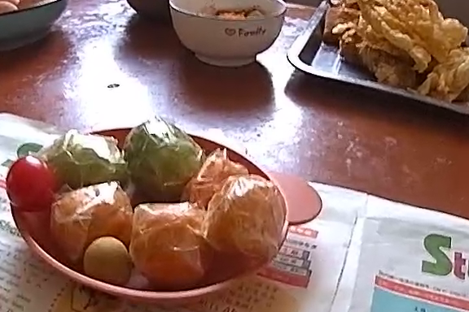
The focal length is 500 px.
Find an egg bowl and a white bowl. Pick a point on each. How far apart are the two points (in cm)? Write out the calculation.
Egg bowl: pixel (16, 29), depth ~ 48.9 cm
White bowl: pixel (229, 44), depth ~ 43.5 cm
Offset across the image ~ 22.8 cm
Depth offset = 48.9 - 43.5 = 5.4 cm
Straight-line distance = sqrt(offset across the image**2 + depth offset**2) = sqrt(22.8**2 + 5.4**2) = 23.4 cm
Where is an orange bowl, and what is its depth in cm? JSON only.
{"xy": [301, 197], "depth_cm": 27.1}
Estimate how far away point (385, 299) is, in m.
0.246
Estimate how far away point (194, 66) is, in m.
0.471
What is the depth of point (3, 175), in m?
0.319
